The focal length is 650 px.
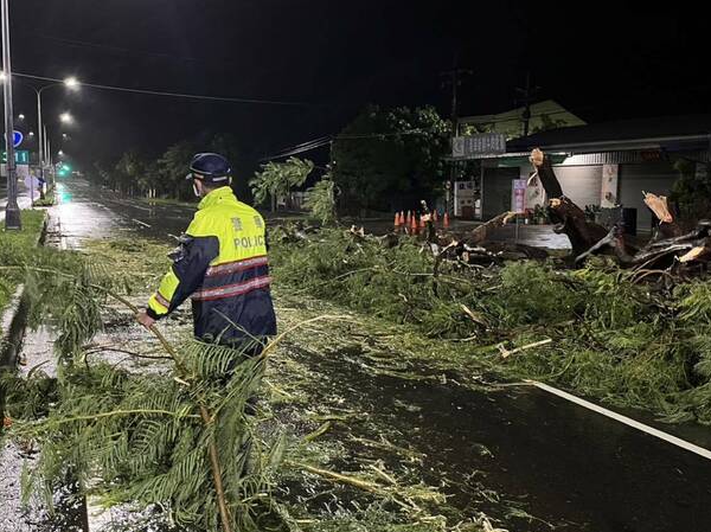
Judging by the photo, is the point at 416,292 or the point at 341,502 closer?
the point at 341,502

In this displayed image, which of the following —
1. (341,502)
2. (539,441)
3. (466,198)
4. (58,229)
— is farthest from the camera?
(466,198)

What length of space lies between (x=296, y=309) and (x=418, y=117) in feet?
91.2

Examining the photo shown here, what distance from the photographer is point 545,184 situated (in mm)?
10753

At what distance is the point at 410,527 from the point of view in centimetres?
324

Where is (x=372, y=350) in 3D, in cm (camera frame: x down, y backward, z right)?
(93, -719, 19)

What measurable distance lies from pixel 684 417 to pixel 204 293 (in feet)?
12.7

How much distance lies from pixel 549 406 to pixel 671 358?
4.59 ft

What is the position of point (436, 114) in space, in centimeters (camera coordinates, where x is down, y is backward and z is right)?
(-840, -3580, 451)

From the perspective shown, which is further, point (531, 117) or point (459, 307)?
point (531, 117)

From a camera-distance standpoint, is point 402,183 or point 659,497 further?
point 402,183

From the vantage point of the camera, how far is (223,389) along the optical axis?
3262mm

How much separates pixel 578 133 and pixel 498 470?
2873 centimetres

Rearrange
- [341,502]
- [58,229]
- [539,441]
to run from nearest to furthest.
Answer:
[341,502] < [539,441] < [58,229]

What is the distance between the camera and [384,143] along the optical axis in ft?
114

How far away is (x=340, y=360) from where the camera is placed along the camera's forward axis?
267 inches

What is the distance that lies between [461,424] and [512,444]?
1.58ft

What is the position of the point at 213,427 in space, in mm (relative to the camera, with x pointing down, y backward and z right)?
(769, -3135, -674)

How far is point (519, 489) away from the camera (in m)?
3.84

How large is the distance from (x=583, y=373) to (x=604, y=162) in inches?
913

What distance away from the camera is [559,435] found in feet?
15.6

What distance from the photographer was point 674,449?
4.49m

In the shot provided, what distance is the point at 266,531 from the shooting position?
332cm
